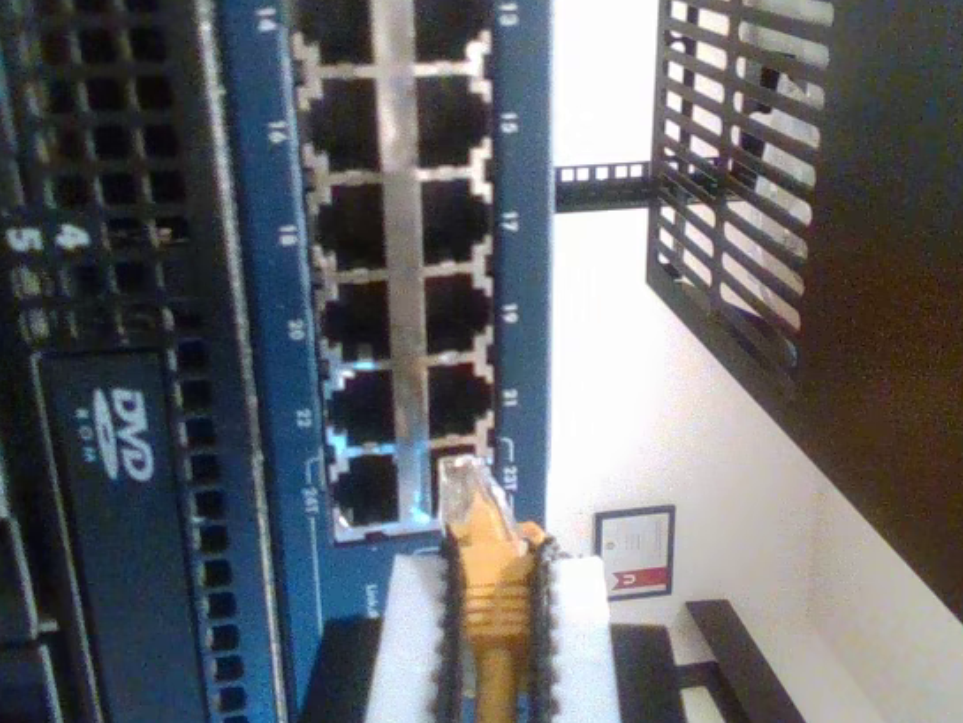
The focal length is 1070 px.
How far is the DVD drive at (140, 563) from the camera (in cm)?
13.6
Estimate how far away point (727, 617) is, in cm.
482.6
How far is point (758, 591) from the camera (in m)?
4.83
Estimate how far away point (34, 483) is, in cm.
14.3
